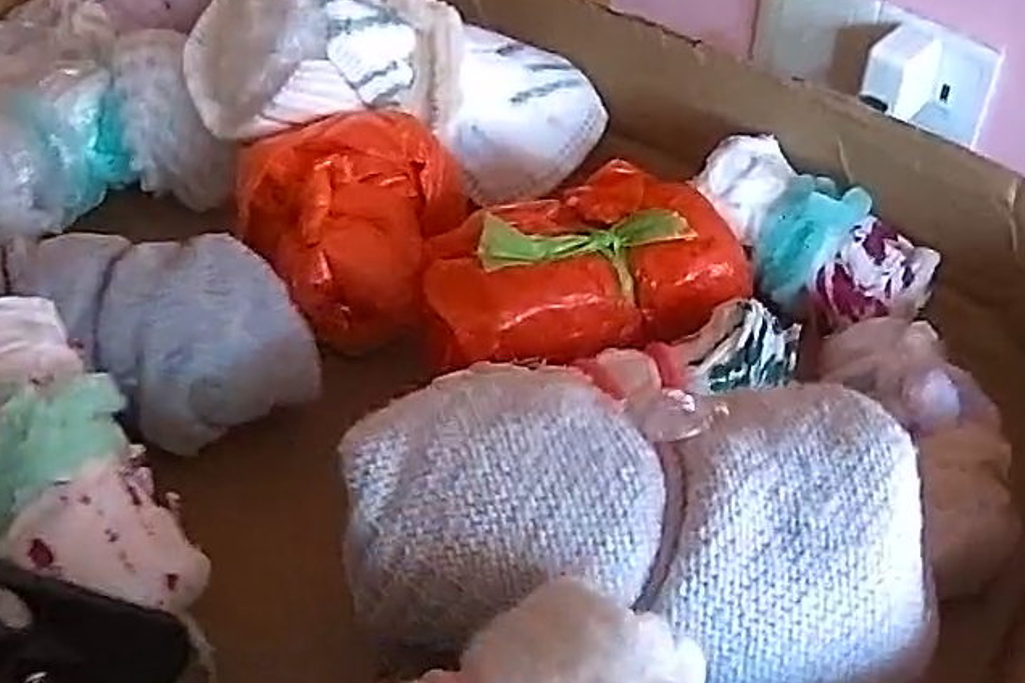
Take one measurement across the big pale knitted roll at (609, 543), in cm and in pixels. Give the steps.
Actual size ≈ 8.1 cm
Endpoints: (347, 528), (924, 563)
Size in pixels = √((924 − 347)² + (563 − 528)²) = 578 px
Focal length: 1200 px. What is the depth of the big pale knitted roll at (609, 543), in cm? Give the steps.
Depth = focal length × actual size / size in pixels = 1200 × 8.1 / 578 = 16.8 cm
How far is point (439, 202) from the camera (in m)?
0.245
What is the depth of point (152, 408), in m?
0.207
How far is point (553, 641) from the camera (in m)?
0.133
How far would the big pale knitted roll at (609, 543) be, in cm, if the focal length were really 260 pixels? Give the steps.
Depth = focal length × actual size / size in pixels = 260 × 8.1 / 578 = 3.6 cm
